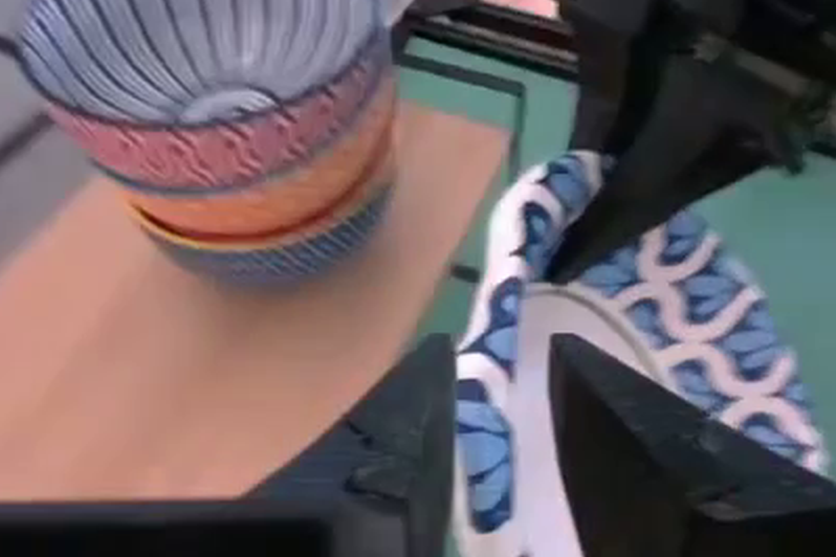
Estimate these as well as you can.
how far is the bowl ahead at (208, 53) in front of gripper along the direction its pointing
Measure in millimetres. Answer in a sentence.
The axial distance from the jaws to the bowl ahead at (208, 53) is 181 millimetres.
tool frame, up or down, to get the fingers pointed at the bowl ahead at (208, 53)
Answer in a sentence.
In gripper coordinates, pointing straight at the bowl ahead at (208, 53) requires the gripper to move up.
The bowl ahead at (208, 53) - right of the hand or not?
No.
